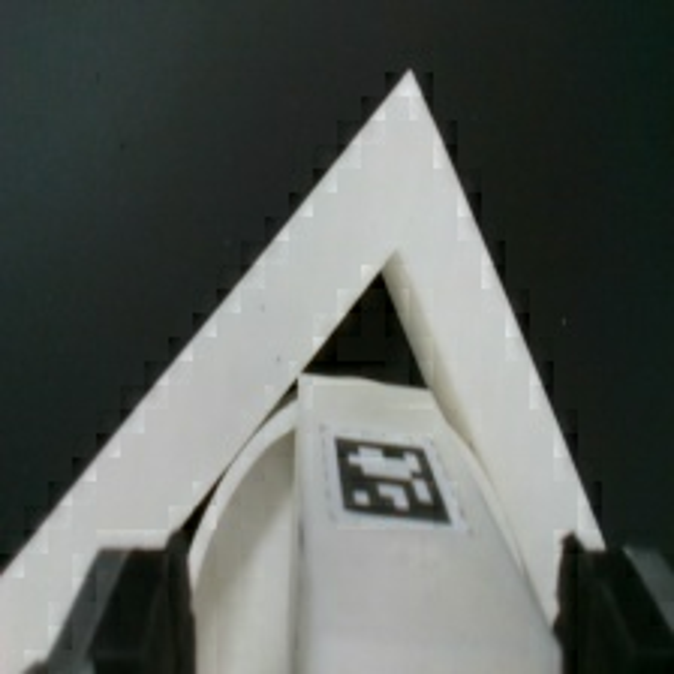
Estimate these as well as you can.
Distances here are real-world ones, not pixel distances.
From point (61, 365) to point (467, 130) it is 14.0 centimetres.
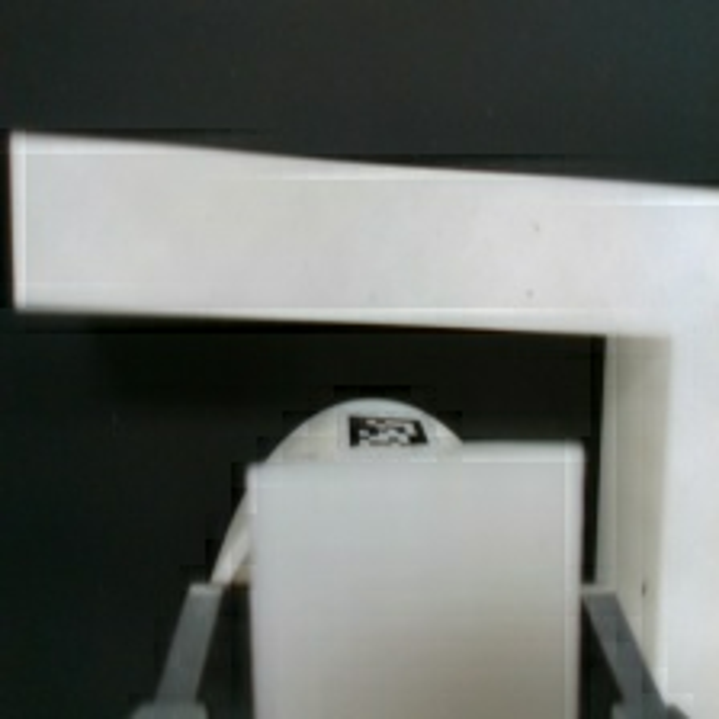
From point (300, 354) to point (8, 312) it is 7.8 centimetres.
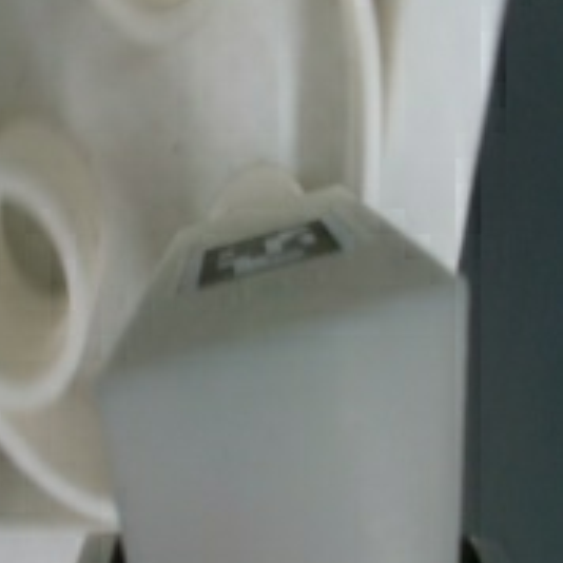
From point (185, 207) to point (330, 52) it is 4.3 centimetres.
